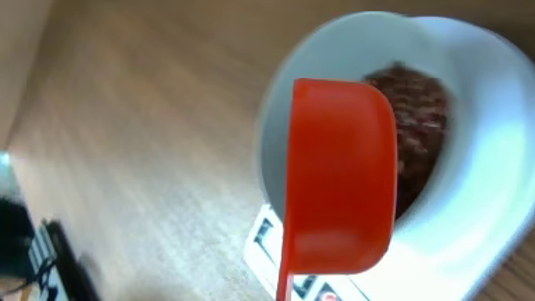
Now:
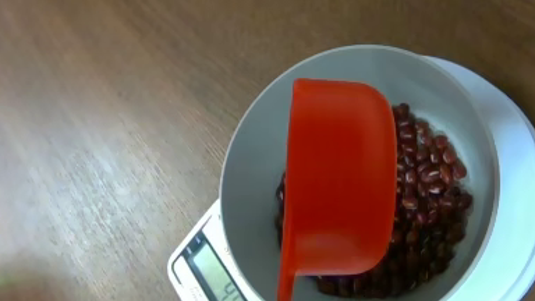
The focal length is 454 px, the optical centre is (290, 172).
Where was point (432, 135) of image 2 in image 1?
[425, 81]
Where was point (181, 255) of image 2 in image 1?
[255, 241]
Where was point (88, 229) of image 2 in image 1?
[186, 242]
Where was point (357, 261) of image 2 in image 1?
on the gripper
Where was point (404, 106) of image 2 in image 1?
[398, 63]
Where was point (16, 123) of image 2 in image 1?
[124, 172]
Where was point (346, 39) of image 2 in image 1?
hidden
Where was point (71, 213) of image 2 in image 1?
[172, 233]
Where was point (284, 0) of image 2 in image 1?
[306, 14]
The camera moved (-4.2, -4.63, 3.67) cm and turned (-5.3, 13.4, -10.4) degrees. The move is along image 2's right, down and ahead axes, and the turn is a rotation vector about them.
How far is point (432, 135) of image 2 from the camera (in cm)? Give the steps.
Match in image 1: (425, 81)
Lens distortion: small
Corrected for the turn = (425, 81) rotated by (5.3, -13.4, 10.4) degrees = (335, 58)
Parallax in x = 335 - 432 = -97 px
Pixels from centre = 335 - 290 = 45 px
Depth = (focal length * move right - pixels from centre * move ahead) / parallax = (454 * (-4.2) - 45 * 3.67) / (-97) = (-1906.8 - 165.15) / (-97) = -2071.95 / (-97) = 21.4 cm
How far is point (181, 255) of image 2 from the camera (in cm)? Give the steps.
Match in image 1: (255, 241)
Lens distortion: small
Corrected for the turn = (255, 241) rotated by (5.3, -13.4, 10.4) degrees = (137, 183)
Parallax in y = 183 - 255 = -72 px
Pixels from centre = 183 - 172 = 11 px
Depth = (focal length * move down - pixels from centre * move ahead) / parallax = (454 * (-4.63) - 11 * 3.67) / (-72) = (-2102.02 - 40.37) / (-72) = -2142.39 / (-72) = 29.8 cm
